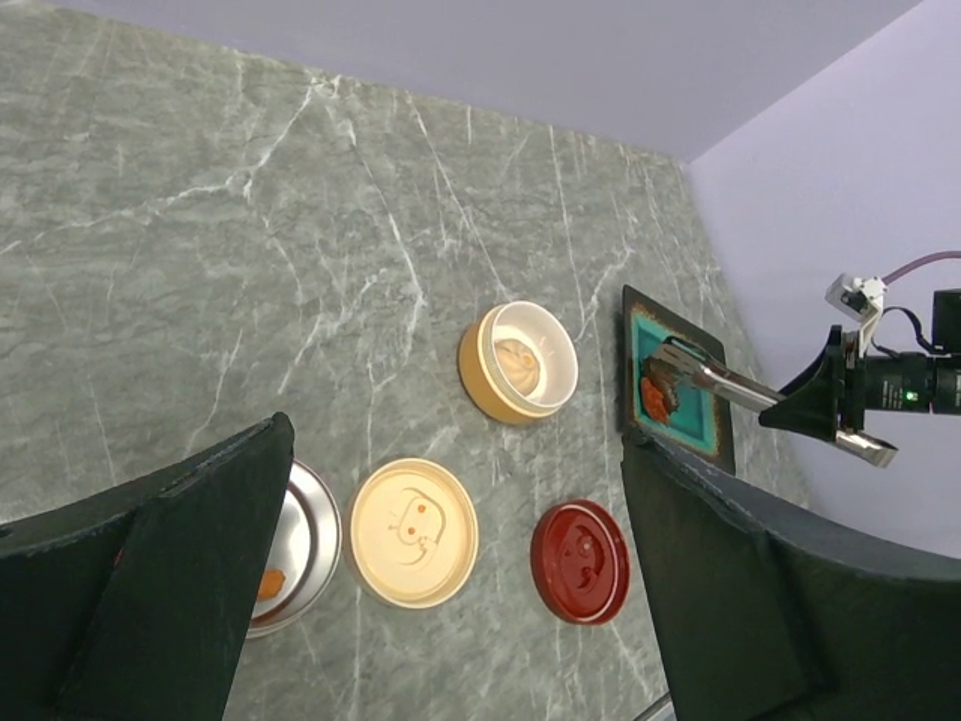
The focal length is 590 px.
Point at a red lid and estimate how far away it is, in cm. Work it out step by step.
Position in the image: (578, 549)
Opposite edges: (580, 500), (580, 622)
Size in the image = 622 - 500 = 122 px
True size ≈ 11.4 cm
Distance from the camera = focal length × true size / size in the image = 590 × 11.4 / 122 = 55.1 cm
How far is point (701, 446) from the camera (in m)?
0.751
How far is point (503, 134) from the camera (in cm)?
75.3
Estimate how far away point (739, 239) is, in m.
1.018
